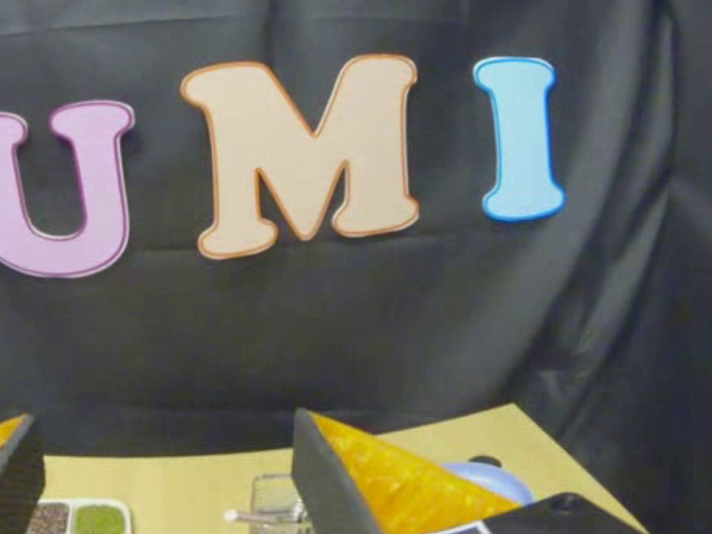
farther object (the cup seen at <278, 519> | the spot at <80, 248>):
spot at <80, 248>
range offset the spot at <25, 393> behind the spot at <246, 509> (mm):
101
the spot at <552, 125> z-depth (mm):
866
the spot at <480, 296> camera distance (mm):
905
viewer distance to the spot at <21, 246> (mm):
627
